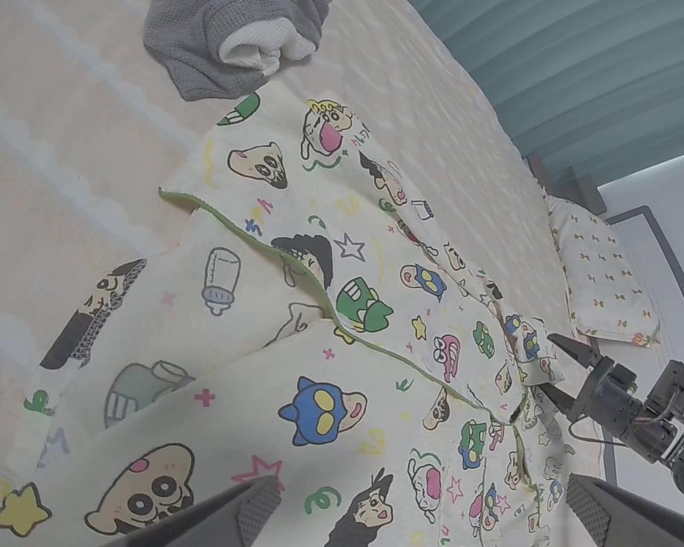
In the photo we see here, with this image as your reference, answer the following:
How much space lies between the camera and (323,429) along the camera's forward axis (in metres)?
0.166

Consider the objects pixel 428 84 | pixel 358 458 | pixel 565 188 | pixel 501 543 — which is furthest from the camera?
pixel 565 188

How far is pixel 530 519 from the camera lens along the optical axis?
0.243m

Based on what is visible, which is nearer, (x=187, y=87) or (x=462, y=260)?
(x=187, y=87)

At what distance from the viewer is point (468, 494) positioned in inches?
8.61

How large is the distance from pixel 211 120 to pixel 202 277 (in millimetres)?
132

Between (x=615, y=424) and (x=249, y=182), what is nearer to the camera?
(x=249, y=182)

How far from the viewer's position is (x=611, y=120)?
43.21 inches

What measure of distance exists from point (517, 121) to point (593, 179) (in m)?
0.595

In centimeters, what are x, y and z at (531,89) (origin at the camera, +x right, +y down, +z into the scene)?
(81.7, -91.3, 117.5)

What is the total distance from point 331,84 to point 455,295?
279 millimetres

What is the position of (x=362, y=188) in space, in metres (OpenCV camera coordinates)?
(0.016, -0.076, 0.277)

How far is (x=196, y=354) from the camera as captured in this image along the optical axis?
0.152 meters

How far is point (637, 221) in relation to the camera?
3.415 feet

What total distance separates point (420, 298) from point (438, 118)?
0.439 meters

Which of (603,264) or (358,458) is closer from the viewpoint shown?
(358,458)

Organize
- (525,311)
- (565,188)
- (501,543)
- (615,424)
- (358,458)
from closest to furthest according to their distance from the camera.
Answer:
(358,458) → (501,543) → (615,424) → (525,311) → (565,188)

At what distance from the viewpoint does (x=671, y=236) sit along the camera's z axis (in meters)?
0.869

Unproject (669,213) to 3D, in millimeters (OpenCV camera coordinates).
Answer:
(1494, -379, 931)

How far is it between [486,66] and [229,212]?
1.505 m

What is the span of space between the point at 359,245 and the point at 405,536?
0.228 meters

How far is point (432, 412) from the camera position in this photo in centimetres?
23.1

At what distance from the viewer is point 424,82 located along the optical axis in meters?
0.586
